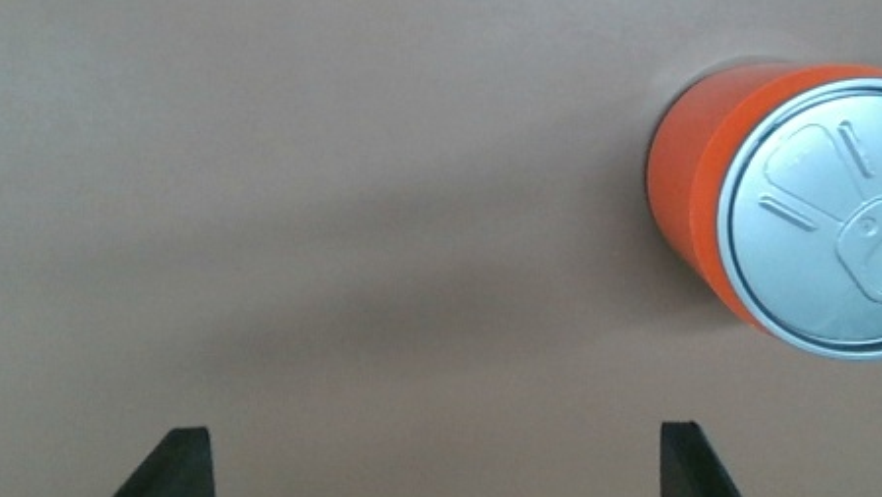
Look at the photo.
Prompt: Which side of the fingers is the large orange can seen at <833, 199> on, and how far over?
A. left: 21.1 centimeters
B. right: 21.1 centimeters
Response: B

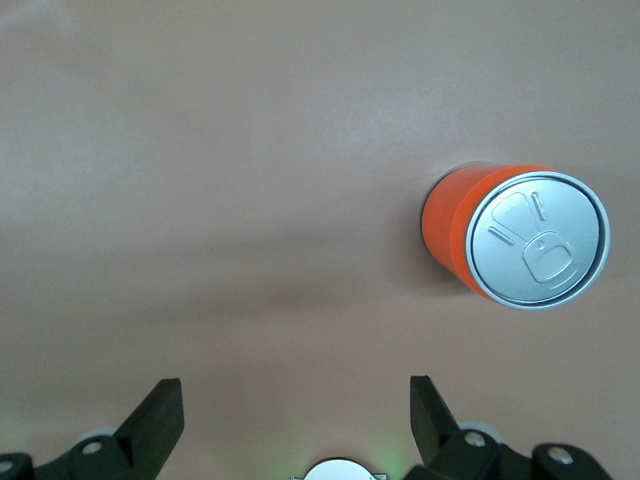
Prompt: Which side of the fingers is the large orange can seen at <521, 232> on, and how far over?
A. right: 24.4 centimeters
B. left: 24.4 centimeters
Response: A

